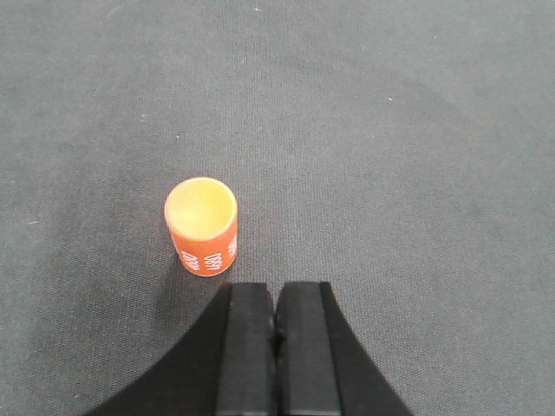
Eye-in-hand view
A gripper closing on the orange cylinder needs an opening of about 4.2 centimetres.
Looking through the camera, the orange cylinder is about 27.0 centimetres away.
